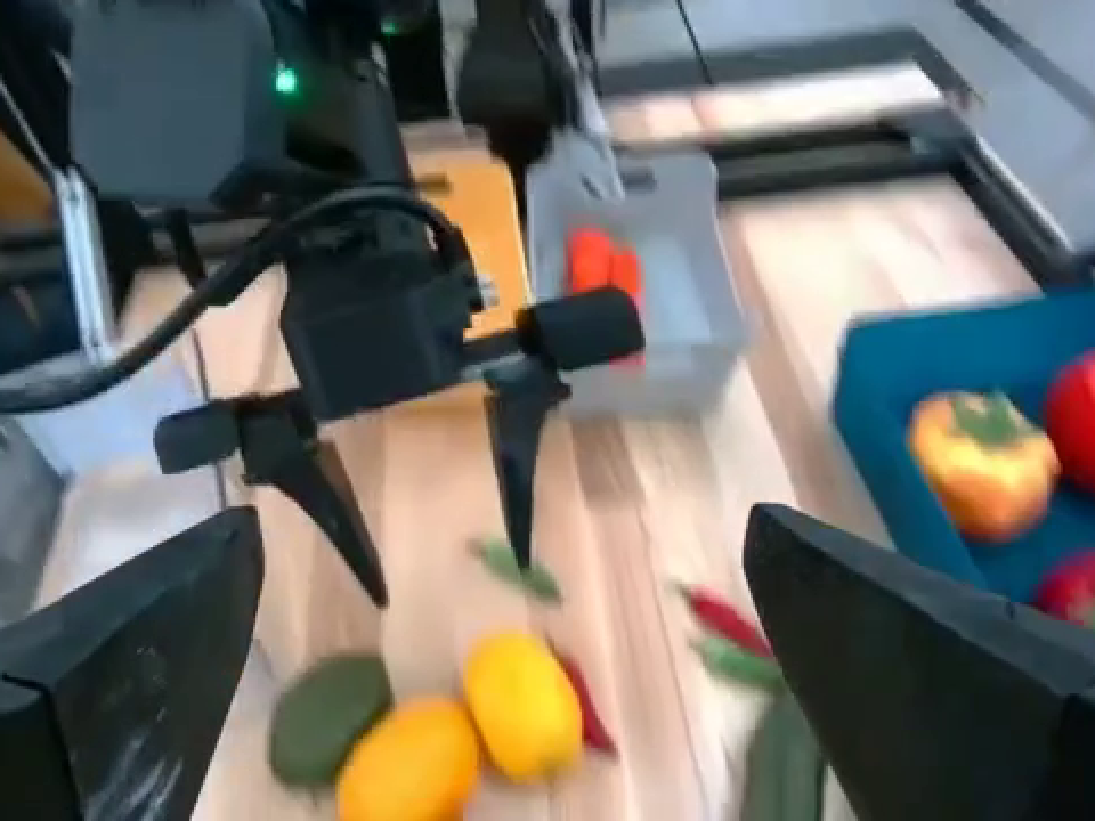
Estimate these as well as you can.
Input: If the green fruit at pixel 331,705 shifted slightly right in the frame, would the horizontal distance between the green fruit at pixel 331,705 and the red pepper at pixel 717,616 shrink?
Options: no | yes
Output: yes
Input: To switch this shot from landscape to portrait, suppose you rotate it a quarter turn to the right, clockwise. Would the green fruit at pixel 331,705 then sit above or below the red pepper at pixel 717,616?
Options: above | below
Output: above
